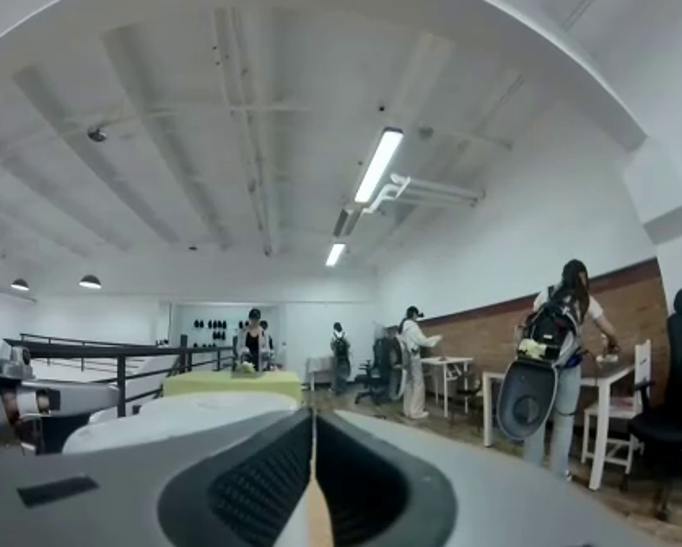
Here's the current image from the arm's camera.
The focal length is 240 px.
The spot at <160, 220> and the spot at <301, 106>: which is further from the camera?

The spot at <160, 220>.

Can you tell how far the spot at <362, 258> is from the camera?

6.55 m.

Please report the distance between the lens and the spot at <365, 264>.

6.99 m.

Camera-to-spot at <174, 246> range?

5.96 m.

